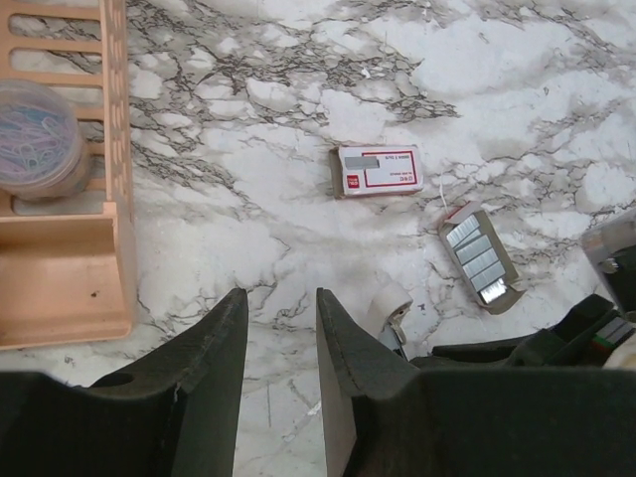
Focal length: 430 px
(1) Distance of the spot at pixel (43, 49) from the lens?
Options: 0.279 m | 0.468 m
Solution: 0.279 m
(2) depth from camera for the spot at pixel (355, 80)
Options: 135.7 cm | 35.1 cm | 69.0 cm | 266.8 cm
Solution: 35.1 cm
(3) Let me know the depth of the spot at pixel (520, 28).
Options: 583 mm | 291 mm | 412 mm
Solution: 412 mm
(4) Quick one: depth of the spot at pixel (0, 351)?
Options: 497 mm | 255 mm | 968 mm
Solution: 255 mm
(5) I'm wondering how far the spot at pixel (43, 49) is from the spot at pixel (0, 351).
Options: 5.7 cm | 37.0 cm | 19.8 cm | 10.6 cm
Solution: 19.8 cm
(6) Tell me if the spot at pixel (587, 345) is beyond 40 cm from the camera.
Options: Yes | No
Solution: No
